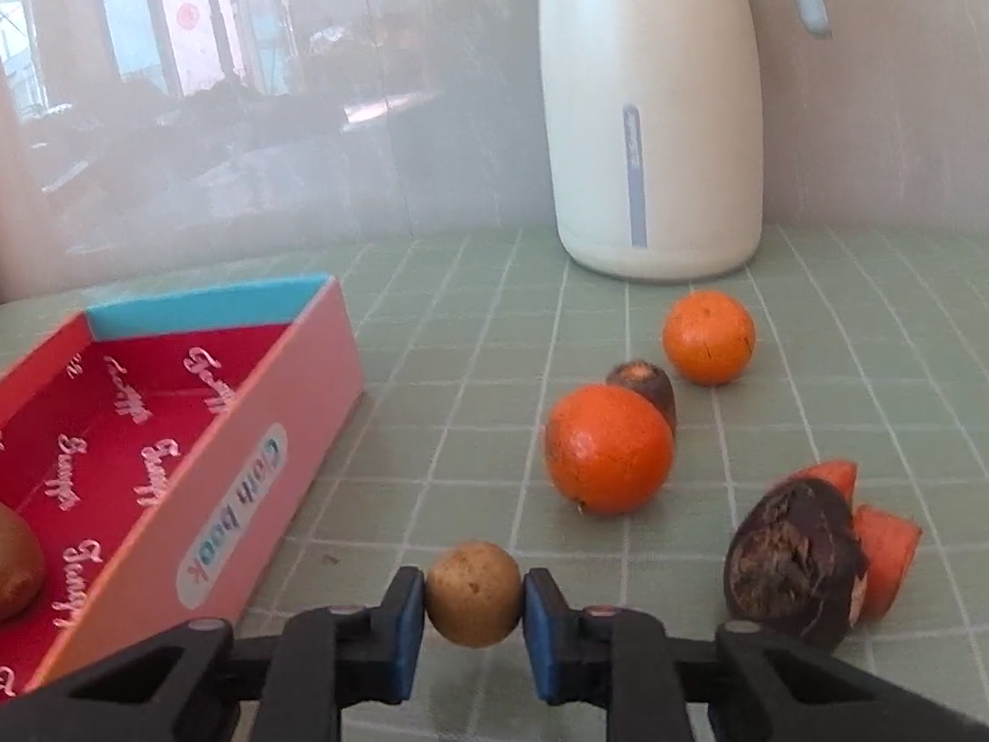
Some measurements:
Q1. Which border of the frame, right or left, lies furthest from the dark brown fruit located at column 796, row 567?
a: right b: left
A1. b

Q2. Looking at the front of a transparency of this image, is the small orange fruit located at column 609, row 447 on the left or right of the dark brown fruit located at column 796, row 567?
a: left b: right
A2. a

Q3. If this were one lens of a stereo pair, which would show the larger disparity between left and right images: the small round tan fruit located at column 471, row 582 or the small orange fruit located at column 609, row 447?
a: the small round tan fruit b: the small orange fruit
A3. a

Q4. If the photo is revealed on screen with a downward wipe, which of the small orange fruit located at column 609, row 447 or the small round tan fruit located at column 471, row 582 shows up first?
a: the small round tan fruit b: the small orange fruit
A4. b

